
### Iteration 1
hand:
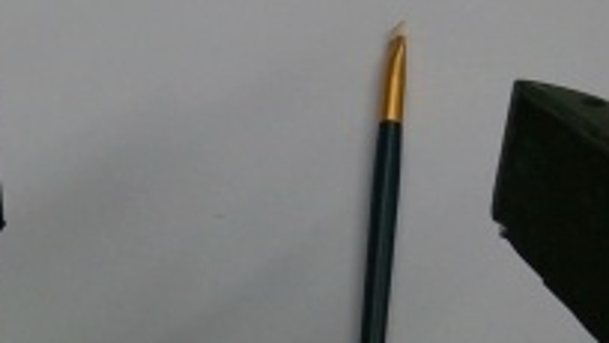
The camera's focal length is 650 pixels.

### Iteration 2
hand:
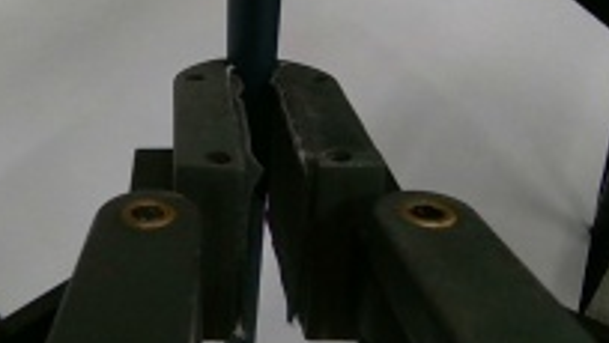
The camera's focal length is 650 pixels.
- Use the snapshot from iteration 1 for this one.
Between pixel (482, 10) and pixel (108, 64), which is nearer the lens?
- Pixel (108, 64)
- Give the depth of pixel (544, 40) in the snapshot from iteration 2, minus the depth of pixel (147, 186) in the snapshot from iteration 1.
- 8.5 inches
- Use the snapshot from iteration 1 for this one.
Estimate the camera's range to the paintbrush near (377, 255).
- 7.8 inches
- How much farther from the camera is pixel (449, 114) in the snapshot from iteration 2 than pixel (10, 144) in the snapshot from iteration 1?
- 4.4 inches
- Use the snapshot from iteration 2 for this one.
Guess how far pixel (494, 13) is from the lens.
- 15.5 inches
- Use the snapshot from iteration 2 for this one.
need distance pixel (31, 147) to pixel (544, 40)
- 13.1 inches
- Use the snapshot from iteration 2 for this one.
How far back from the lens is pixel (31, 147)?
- 6.9 inches
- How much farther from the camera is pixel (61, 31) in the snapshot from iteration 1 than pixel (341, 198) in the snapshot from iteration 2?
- 5.2 inches
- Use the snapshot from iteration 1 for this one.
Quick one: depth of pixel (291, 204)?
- 8.0 inches
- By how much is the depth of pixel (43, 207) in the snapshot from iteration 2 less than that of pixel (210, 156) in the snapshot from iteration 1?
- 1.5 inches
